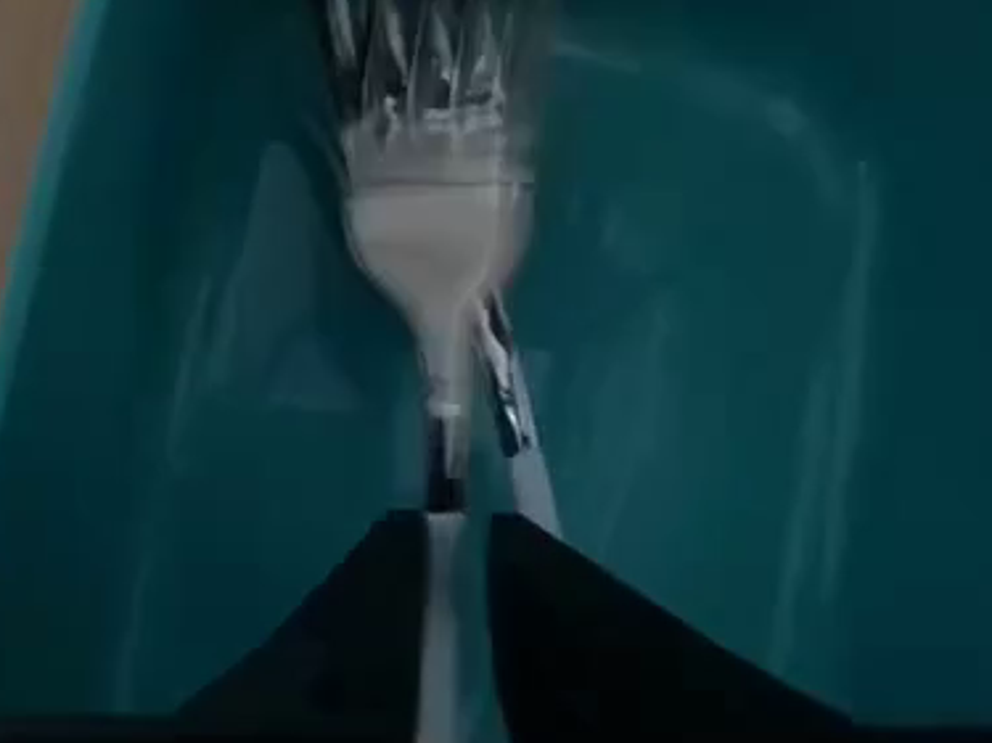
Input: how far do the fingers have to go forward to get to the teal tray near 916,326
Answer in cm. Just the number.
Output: 3.9
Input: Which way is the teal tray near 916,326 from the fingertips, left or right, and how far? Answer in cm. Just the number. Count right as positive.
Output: +7.6
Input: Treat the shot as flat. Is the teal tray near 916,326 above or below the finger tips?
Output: above
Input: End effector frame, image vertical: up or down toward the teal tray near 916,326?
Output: up
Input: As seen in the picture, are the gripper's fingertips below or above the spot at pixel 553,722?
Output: above
